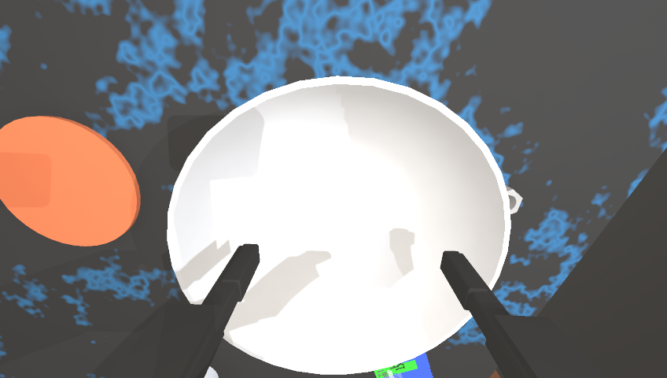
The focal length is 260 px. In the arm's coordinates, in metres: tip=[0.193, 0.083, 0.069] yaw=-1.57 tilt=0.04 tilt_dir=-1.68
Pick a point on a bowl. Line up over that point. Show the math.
Bowl: pixel (340, 221)
Where the gripper would land: (344, 215)
Offset right in the image ≈ -0.002 m
Offset up in the image ≈ -0.005 m
Image right, in the arm's axes = (cos(yaw), sin(yaw)) = (cos(-1.57), sin(-1.57)) = (0.001, -1.000)
Image up, in the arm's axes = (-sin(yaw), cos(yaw)) = (1.000, 0.001)
Move = offset right * image right + offset up * image up = -0.002 * (0.001, -1.000) + (-0.005) * (1.000, 0.001) = (-0.005, 0.002) m
New position = tip + move = (0.193, 0.083) + (-0.005, 0.002) = (0.188, 0.085) m
Distance to move = sqrt((-0.005)^2 + 0.002^2) = 0.005 m
Lined up to begin with (within 0.02 m)? 0.005 < 0.02, so yes
